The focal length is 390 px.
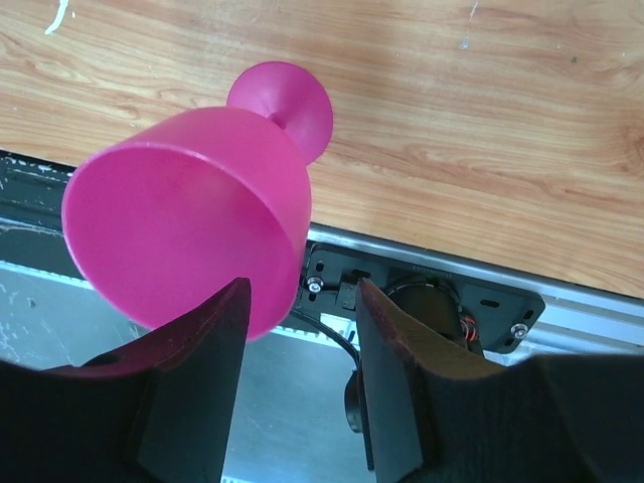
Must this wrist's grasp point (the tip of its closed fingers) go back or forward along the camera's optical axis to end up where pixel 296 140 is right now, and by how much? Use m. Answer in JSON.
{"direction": "forward", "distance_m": 0.123}

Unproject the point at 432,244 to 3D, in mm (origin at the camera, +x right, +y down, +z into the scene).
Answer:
(90, 4, 313)

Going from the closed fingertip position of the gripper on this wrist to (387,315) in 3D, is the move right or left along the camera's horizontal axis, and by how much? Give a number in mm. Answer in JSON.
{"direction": "right", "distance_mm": 25}

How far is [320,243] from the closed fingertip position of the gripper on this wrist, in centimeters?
17.8

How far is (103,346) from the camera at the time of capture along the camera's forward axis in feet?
1.436

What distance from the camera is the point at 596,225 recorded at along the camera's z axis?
0.940 feet

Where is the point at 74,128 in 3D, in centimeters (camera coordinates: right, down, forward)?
(-18.5, -8.4, 29.4)

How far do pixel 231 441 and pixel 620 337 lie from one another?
45.8cm

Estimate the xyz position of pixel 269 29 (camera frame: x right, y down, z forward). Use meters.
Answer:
(-0.031, -0.129, 0.241)

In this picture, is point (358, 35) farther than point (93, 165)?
Yes

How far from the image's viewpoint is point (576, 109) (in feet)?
0.802

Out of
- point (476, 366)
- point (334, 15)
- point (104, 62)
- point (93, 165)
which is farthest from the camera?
point (104, 62)

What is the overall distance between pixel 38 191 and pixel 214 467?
0.327 metres

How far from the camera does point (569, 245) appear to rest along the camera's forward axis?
0.978 ft

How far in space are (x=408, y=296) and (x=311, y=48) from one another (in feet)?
0.624

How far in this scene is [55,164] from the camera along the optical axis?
0.315 meters

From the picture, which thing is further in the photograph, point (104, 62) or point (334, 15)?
point (104, 62)

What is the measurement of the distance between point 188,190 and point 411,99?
15.6cm

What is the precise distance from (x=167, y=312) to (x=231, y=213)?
0.182 ft

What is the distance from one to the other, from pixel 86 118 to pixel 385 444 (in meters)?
0.306

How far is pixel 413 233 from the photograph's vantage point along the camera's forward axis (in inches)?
12.18

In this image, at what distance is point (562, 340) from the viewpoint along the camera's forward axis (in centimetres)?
35.3

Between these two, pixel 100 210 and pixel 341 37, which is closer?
pixel 100 210

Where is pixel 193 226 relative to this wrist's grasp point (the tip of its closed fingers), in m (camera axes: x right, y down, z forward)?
(-0.052, -0.025, 0.033)

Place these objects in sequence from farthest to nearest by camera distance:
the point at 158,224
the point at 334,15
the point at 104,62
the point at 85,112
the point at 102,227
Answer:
the point at 85,112 > the point at 104,62 > the point at 334,15 > the point at 158,224 > the point at 102,227

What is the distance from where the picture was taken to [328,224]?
315 millimetres

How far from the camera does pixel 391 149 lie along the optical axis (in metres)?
0.273
